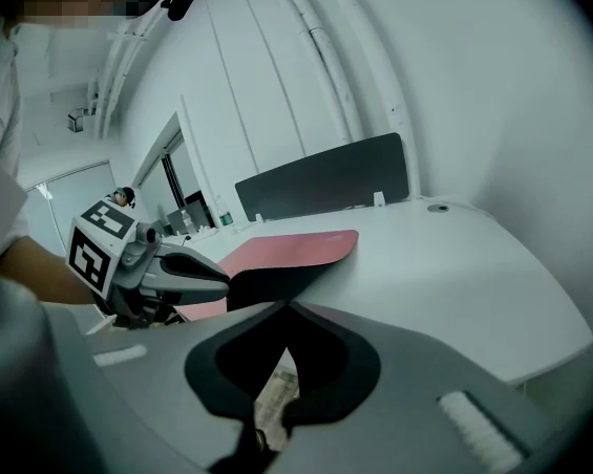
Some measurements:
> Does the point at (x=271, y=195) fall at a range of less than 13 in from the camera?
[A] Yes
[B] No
B
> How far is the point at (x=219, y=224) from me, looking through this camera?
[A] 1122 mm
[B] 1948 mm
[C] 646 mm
A
